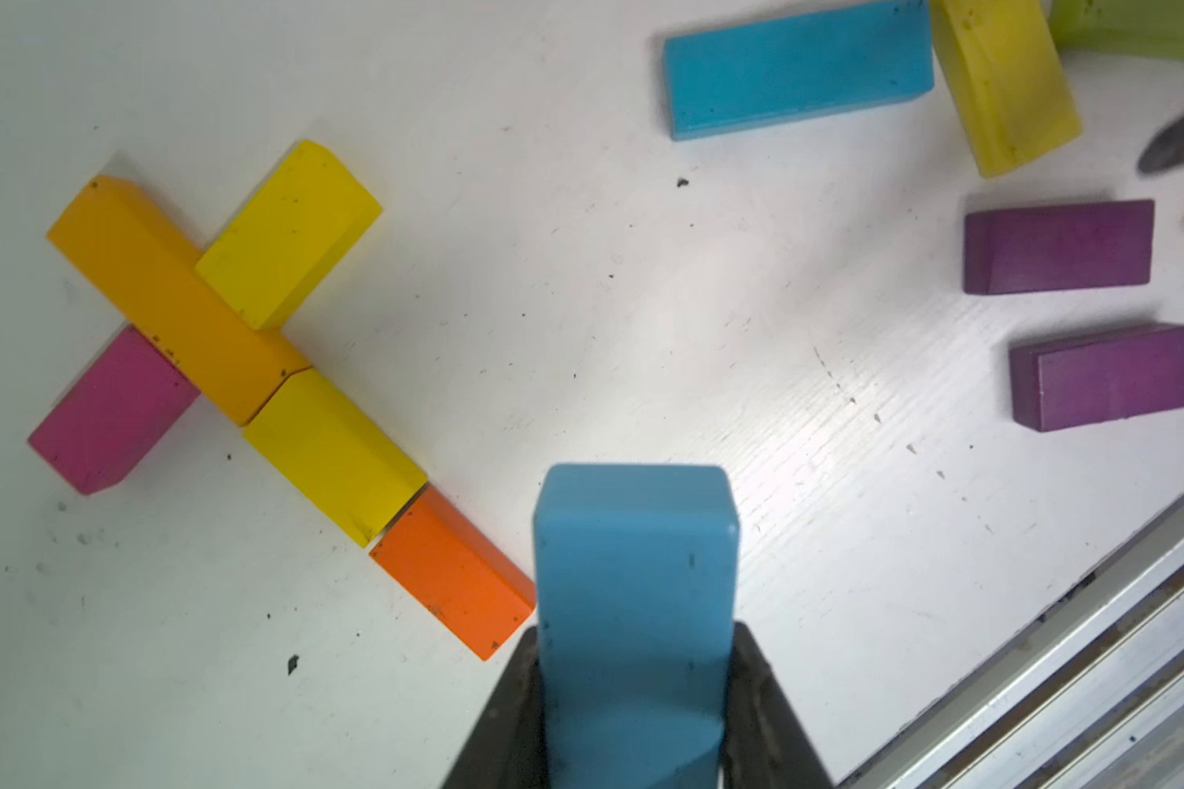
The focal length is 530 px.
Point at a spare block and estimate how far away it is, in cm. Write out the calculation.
Pixel: (1056, 245)
Edge pixels: (1056, 205), (1061, 290)
Apparent span = √((1061 - 1056)² + (290 - 205)²) = 85 px
Real span ≈ 2.9 cm
Depth = focal length × real span / apparent span = 530 × 2.9 / 85 = 18.1 cm
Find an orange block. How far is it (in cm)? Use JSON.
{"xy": [451, 576], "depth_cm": 20.2}
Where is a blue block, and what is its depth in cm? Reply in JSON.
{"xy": [632, 605], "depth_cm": 7.7}
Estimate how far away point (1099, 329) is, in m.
0.21
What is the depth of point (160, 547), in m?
0.22
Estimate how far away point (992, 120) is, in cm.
18.4
